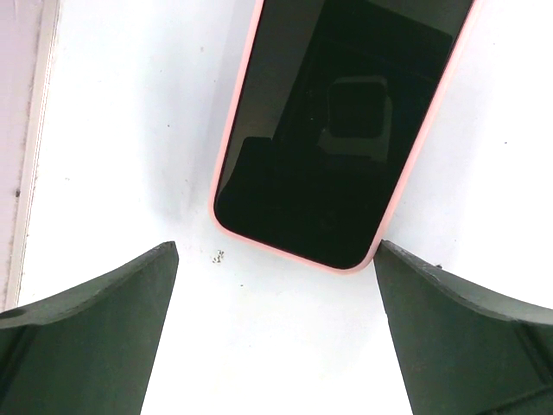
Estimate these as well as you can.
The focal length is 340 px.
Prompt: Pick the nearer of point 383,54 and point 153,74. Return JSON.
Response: {"answer": "point 383,54"}

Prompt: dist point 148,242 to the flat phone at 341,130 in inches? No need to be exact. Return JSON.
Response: {"answer_in": 4}

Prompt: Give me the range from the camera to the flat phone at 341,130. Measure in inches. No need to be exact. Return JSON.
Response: {"answer_in": 5}

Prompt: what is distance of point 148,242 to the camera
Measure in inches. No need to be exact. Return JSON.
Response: {"answer_in": 7}

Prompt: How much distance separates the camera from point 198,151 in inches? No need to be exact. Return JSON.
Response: {"answer_in": 6}

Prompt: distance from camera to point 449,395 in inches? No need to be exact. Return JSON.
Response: {"answer_in": 3}

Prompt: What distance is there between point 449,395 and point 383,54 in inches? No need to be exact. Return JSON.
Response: {"answer_in": 4}

